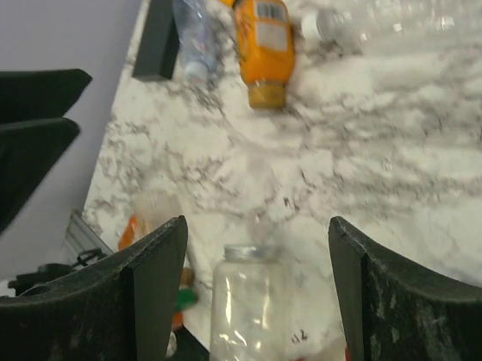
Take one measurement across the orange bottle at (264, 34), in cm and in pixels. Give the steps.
Real span ≈ 6.2 cm
Endpoints: (237, 45), (289, 25)
Apparent span = sqrt((289 - 237)^2 + (45 - 25)^2) = 56 px
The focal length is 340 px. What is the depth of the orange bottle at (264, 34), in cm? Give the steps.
Depth = focal length * real span / apparent span = 340 * 6.2 / 56 = 37.6 cm
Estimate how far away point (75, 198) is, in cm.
74.6
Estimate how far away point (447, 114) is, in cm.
27.5
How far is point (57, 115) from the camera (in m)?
0.270
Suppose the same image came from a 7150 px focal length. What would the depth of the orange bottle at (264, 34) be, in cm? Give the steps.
Depth = focal length * real span / apparent span = 7150 * 6.2 / 56 = 791.6 cm
